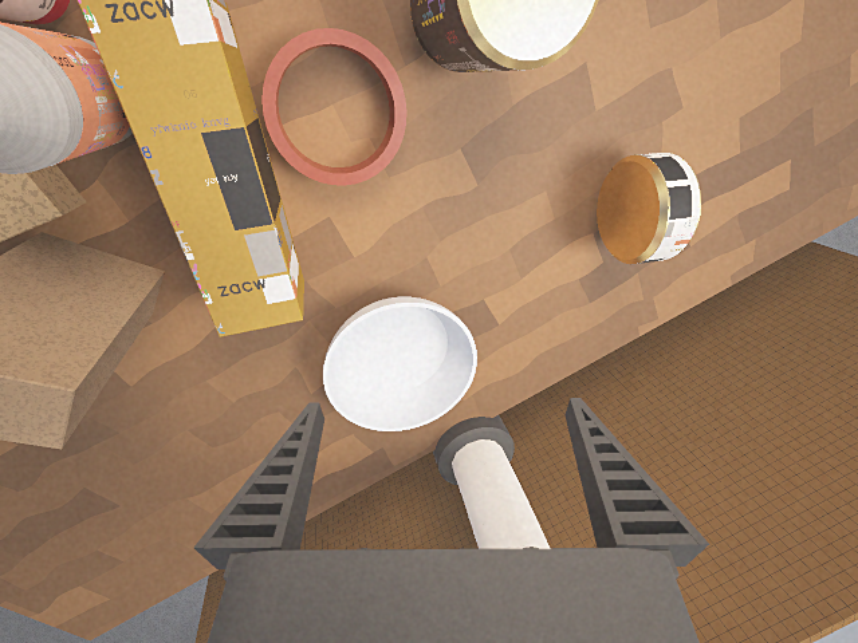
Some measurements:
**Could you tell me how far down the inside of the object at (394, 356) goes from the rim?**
3.6 centimeters.

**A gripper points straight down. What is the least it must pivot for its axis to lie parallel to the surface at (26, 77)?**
32°.

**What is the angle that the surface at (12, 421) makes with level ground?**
0°.

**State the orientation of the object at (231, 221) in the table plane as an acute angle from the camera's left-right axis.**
84°.

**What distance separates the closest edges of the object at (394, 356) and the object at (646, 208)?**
13.9 centimeters.

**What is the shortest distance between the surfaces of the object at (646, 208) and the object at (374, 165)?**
17.4 centimeters.

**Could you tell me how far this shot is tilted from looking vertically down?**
32°.

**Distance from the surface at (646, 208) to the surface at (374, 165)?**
20.3 centimeters.

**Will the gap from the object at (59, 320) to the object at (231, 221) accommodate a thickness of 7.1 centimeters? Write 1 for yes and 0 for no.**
0

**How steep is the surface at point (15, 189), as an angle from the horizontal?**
0°.

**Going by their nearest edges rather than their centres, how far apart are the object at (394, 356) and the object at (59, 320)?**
13.0 centimeters.

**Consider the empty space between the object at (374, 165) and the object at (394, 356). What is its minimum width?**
9.3 centimeters.

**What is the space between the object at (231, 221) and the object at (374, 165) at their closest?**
0.6 centimeters.

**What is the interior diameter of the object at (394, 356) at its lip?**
12.8 centimeters.

